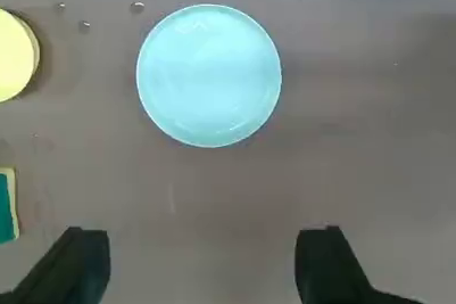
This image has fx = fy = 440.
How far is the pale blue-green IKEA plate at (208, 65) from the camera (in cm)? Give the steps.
Physical span ≈ 18.4 cm
Edge pixels: (137, 76), (281, 76)
Apparent span = 281 − 137 = 144 px
Depth = focal length × physical span / apparent span = 440 × 18.4 / 144 = 56.2 cm
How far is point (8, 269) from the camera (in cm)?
64.0
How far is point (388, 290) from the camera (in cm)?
64.9
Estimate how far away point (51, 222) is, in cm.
62.3
